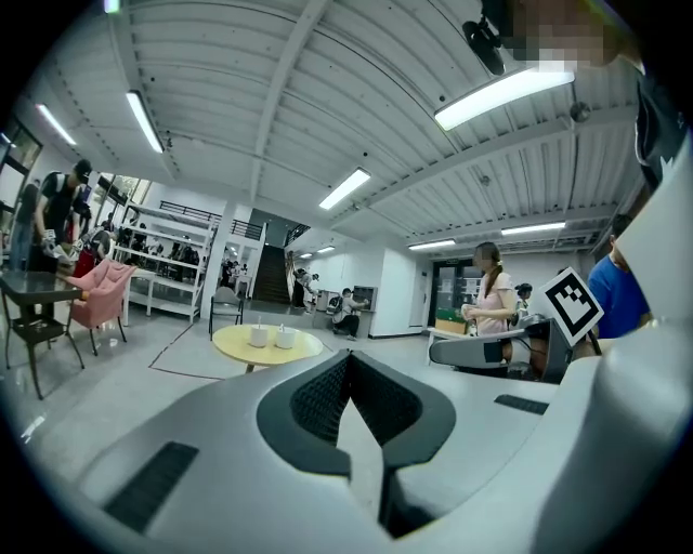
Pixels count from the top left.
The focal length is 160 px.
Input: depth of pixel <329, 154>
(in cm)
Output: 210.6
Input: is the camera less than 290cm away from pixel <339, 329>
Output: nope
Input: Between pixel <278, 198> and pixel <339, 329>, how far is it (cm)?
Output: 360.3
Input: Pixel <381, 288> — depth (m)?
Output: 4.305
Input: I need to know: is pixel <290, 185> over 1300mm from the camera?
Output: yep
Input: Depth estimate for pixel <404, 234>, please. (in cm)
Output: 455.0
